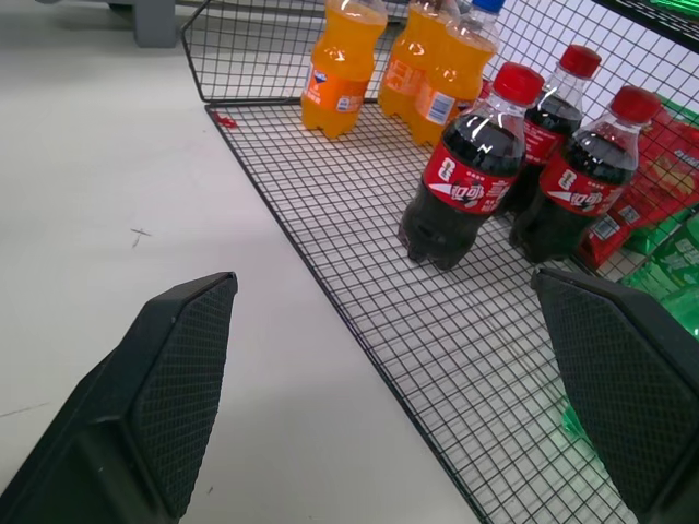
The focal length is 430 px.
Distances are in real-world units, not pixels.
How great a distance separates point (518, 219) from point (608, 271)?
113 mm

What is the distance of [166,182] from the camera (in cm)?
33.8

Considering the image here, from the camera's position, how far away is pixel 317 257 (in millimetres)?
332

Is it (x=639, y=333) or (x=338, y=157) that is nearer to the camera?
(x=639, y=333)

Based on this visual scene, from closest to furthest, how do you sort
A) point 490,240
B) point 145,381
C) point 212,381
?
point 145,381 → point 212,381 → point 490,240

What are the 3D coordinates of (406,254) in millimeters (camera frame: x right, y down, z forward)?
(53, -5, 366)

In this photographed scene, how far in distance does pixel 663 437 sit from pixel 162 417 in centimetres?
7.4

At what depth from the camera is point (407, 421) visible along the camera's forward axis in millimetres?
261

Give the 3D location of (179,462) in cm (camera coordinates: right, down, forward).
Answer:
(-2.7, 3.3, 6.9)

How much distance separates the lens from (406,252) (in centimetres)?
36.8

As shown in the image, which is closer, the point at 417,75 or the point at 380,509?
the point at 380,509

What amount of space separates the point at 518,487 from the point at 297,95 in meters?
0.431

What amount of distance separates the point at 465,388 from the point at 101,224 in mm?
272

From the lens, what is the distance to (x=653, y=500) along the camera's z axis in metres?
0.065

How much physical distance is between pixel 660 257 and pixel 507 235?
13.3 centimetres

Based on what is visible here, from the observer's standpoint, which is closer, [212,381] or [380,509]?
[212,381]

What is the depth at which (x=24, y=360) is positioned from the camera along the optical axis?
0.218 meters

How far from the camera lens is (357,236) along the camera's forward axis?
1.191 feet

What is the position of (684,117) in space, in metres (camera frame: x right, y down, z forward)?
(0.328, -0.139, 0.410)

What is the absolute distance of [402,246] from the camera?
37.2cm

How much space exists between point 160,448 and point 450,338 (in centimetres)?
27.6

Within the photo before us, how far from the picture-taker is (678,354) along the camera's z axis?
2.49 inches

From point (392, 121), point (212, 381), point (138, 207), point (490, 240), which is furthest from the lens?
point (392, 121)
